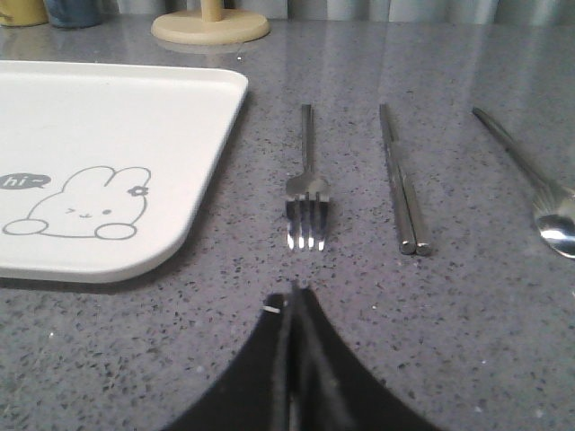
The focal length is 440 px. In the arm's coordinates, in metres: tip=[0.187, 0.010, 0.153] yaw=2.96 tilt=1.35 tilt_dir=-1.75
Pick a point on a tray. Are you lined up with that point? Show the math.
Tray: at (112, 147)
Going straight down, the gripper lands at: (300, 429)
Error right in the picture ~ -0.122 m
Error up in the picture ~ 0.191 m
Picture right, in the arm's axes = (cos(yaw), sin(yaw)) = (cos(2.96), sin(2.96)) = (-0.984, 0.181)
Picture up, in the arm's axes = (-sin(yaw), cos(yaw)) = (-0.181, -0.984)
Move = error right * picture right + error up * picture up = -0.122 * (-0.984, 0.181) + 0.191 * (-0.181, -0.984) = (0.085, -0.210) m
Goal = tip + move = (0.187, 0.010) + (0.085, -0.210) = (0.272, -0.200) m
Distance to move = sqrt(0.085**2 + (-0.210)**2) = 0.227 m
Lined up (within 0.02 m)? 0.227 >= 0.02, so no
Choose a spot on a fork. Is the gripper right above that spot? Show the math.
Fork: at (306, 189)
Going straight down, the gripper lands at: (300, 429)
Error right in the picture ~ 0.007 m
Error up in the picture ~ 0.128 m
Picture right, in the arm's axes = (cos(yaw), sin(yaw)) = (cos(2.96), sin(2.96)) = (-0.984, 0.181)
Picture up, in the arm's axes = (-sin(yaw), cos(yaw)) = (-0.181, -0.984)
Move = error right * picture right + error up * picture up = 0.007 * (-0.984, 0.181) + 0.128 * (-0.181, -0.984) = (-0.030, -0.125) m
Goal = tip + move = (0.187, 0.010) + (-0.030, -0.125) = (0.157, -0.115) m
Distance to move = sqrt((-0.030)**2 + (-0.125)**2) = 0.129 m
Lined up (within 0.02 m)? 0.129 >= 0.02, so no
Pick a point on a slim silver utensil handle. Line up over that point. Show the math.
Slim silver utensil handle: at (537, 179)
Going straight down, the gripper lands at: (300, 429)
Error right in the picture ~ 0.148 m
Error up in the picture ~ 0.157 m
Picture right, in the arm's axes = (cos(yaw), sin(yaw)) = (cos(2.96), sin(2.96)) = (-0.984, 0.181)
Picture up, in the arm's axes = (-sin(yaw), cos(yaw)) = (-0.181, -0.984)
Move = error right * picture right + error up * picture up = 0.148 * (-0.984, 0.181) + 0.157 * (-0.181, -0.984) = (-0.174, -0.128) m
Goal = tip + move = (0.187, 0.010) + (-0.174, -0.128) = (0.013, -0.118) m
Distance to move = sqrt((-0.174)**2 + (-0.128)**2) = 0.216 m
Lined up to begin with (within 0.02 m)? 0.216 >= 0.02, so no
